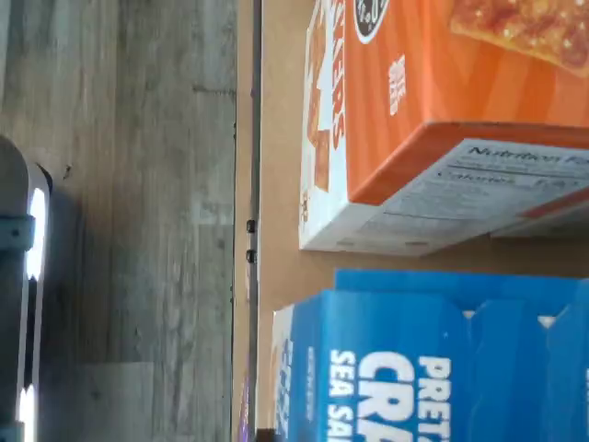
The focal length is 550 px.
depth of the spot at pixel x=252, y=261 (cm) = 36.2
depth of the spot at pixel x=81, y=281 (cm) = 99.2
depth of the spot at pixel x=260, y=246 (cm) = 32.4
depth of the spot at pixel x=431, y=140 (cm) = 13.2
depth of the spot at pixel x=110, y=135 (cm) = 104.4
